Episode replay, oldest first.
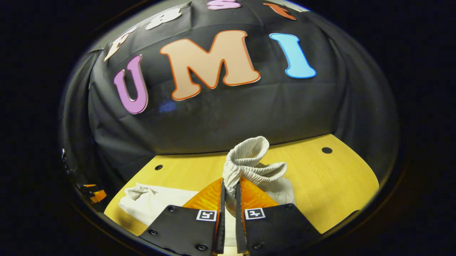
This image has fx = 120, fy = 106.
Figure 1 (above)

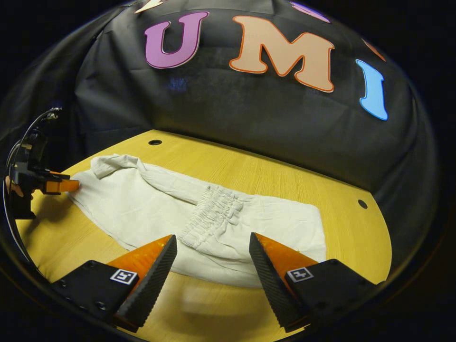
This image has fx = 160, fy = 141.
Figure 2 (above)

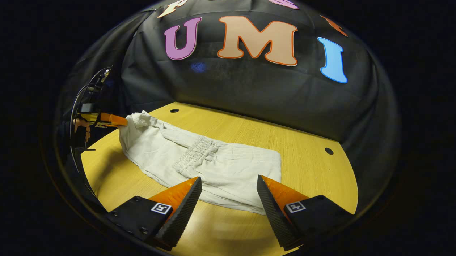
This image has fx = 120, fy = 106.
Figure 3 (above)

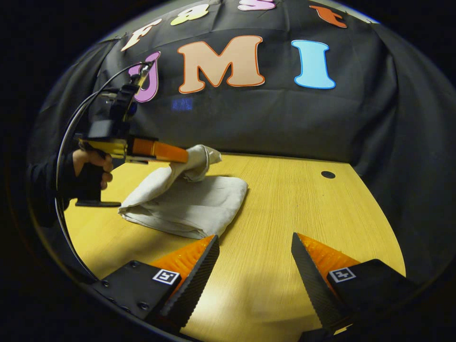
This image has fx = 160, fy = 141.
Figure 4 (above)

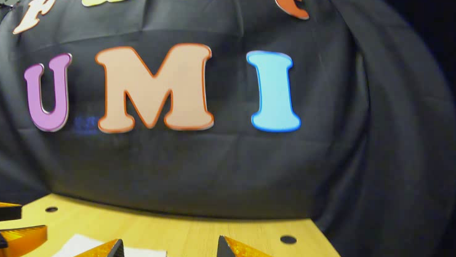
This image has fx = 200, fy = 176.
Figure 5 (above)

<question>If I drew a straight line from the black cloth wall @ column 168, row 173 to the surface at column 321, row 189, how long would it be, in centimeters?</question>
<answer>approximately 54.8 cm</answer>
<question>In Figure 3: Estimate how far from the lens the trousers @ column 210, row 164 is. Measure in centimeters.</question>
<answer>approximately 29.5 cm</answer>
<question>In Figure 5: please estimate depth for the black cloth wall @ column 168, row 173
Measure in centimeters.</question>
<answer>approximately 59.9 cm</answer>
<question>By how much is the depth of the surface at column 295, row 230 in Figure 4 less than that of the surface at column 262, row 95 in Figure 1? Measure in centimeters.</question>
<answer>15.9 cm</answer>
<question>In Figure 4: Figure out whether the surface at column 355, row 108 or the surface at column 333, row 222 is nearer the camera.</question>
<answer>the surface at column 333, row 222</answer>
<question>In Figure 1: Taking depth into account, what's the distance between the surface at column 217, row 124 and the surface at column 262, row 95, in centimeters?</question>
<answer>approximately 24.9 cm</answer>
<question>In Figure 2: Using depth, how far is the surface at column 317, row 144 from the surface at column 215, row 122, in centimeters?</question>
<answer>approximately 40.0 cm</answer>
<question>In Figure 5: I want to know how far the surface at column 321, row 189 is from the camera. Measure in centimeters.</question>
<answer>approximately 62.5 cm</answer>
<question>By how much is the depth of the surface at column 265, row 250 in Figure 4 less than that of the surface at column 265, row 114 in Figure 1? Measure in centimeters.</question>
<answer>24.5 cm</answer>
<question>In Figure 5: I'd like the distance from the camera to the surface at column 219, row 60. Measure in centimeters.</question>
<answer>approximately 60.3 cm</answer>
